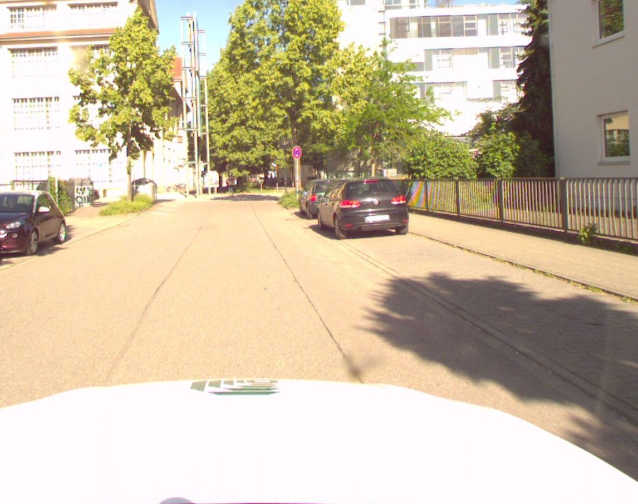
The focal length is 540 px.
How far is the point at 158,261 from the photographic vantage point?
33.4 feet

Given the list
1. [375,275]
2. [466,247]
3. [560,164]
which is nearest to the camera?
[375,275]

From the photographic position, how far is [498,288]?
756cm

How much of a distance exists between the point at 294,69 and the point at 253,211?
24.0 feet

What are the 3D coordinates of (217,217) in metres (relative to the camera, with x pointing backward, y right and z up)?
(-21.71, -4.24, 1.37)

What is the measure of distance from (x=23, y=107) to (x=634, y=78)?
49.6m

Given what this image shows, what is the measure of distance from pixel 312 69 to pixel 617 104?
13579 millimetres

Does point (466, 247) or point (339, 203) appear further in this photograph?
point (339, 203)

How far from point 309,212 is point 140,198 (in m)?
13.1

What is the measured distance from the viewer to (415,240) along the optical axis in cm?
1263

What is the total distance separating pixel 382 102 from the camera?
47.1 m

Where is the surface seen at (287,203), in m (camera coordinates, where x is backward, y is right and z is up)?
(-27.40, -1.78, 2.43)

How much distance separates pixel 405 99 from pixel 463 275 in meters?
42.0

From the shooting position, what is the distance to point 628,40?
53.9 feet

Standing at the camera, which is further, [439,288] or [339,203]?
[339,203]

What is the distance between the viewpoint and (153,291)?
24.0 feet

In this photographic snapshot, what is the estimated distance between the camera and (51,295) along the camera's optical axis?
7257 millimetres

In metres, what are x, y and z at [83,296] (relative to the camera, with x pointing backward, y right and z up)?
(-7.11, -3.25, -0.62)

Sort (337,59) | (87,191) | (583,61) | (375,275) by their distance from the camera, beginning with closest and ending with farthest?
(375,275)
(583,61)
(337,59)
(87,191)

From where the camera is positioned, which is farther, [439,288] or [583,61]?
[583,61]

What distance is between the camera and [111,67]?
26.2 metres

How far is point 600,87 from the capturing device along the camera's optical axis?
1776 cm

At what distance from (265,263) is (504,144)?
13662 mm
